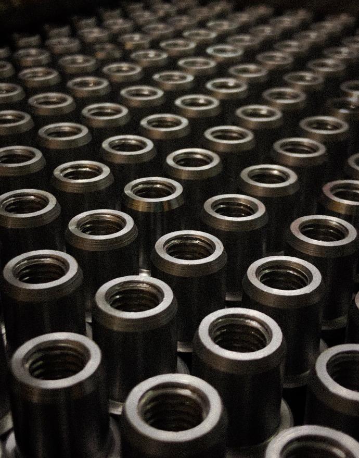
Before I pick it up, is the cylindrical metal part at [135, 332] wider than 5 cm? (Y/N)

N

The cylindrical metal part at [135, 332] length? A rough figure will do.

~4 cm

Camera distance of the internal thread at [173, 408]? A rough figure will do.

~22 cm

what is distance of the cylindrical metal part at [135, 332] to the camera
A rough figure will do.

~25 cm

